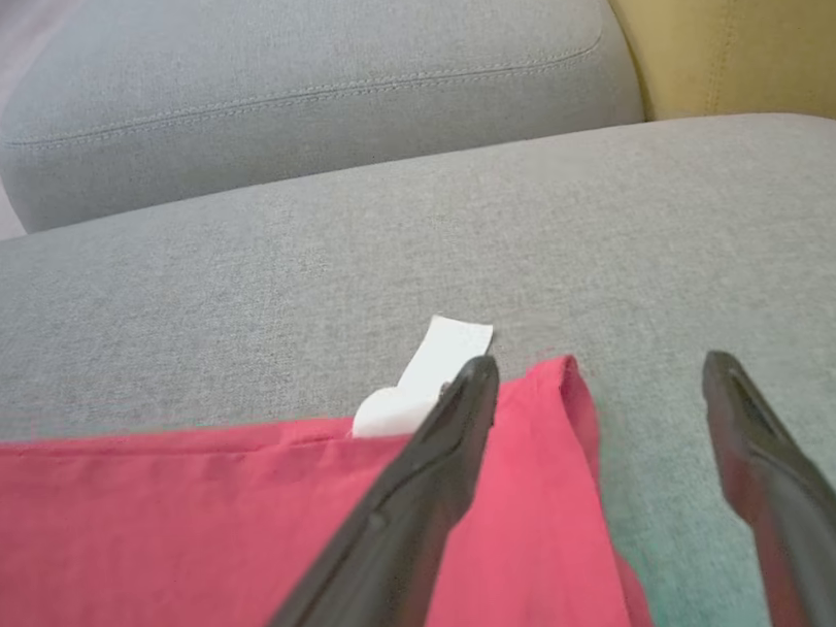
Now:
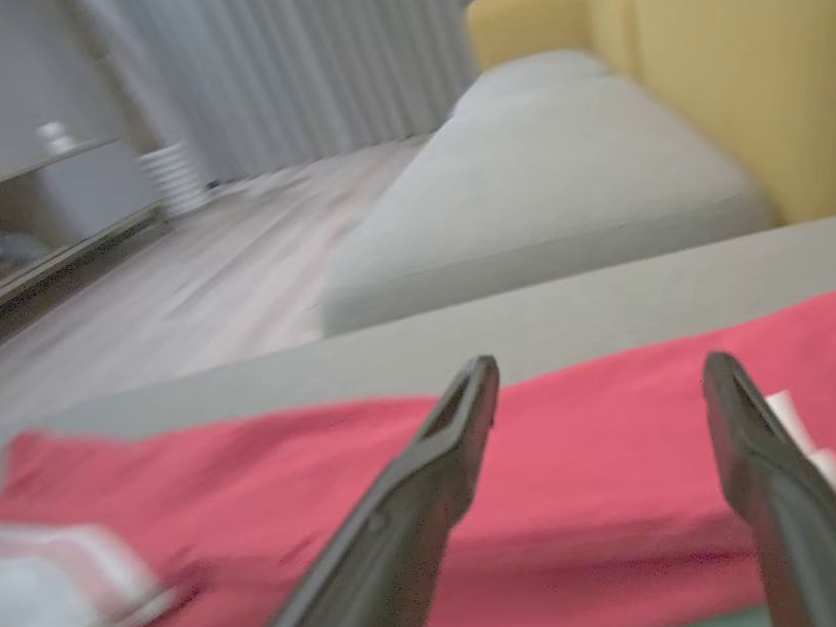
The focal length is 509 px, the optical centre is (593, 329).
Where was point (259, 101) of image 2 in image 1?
out of view
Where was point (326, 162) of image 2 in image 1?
out of view
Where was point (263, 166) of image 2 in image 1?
out of view
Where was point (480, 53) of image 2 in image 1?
out of view
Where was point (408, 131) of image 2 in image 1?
out of view
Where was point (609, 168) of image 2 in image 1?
out of view
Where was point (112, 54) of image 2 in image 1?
out of view
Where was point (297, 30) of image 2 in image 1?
out of view
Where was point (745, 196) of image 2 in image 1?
[599, 50]
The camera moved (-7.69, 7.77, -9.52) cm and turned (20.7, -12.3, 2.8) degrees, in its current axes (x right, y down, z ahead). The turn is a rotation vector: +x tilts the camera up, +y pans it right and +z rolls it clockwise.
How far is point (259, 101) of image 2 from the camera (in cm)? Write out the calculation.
Match in image 1: out of view, so can't triangulate
Estimated depth ≈ 316.5 cm
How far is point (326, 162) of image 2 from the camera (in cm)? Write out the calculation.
Match in image 1: out of view, so can't triangulate
Estimated depth ≈ 318.3 cm
